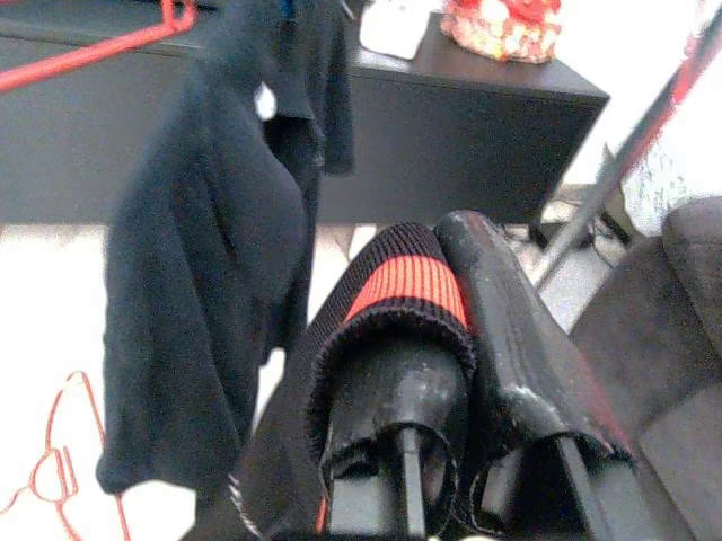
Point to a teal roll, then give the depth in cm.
Can't see any teal roll
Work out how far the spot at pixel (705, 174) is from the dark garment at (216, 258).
135.2 centimeters
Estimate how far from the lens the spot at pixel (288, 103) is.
30.3 centimeters
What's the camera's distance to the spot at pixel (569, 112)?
85.0 centimeters
